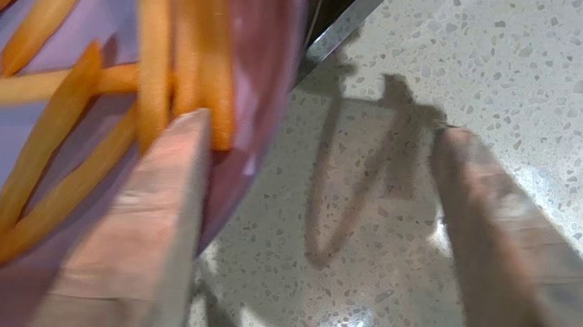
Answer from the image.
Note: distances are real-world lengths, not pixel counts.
**How far is the spot at 79,44 to the spot at 191,93? Roughly is fine. Don't use digits.**
Five centimetres.

**Say which is nearer to the lens: the spot at 400,186 or the spot at 191,93.**
The spot at 191,93.

**The spot at 9,269 and the spot at 421,236: which of them is farther from the lens?**
The spot at 421,236.

**Which one is more distant from the lens: the spot at 303,116 or the spot at 79,44?**
The spot at 303,116.

